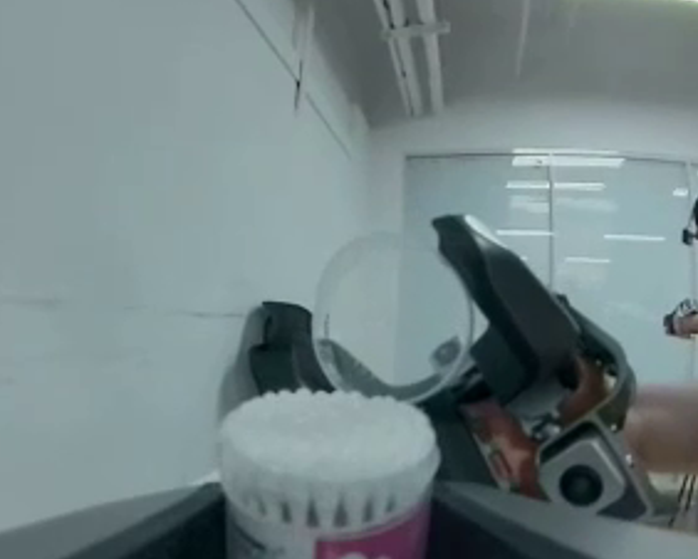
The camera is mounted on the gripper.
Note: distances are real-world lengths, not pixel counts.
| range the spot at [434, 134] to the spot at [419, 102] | 0.9 feet |
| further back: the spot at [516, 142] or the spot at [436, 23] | The spot at [516, 142] |
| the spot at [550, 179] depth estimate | 8.3 feet |
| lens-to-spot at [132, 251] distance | 2.5 feet |
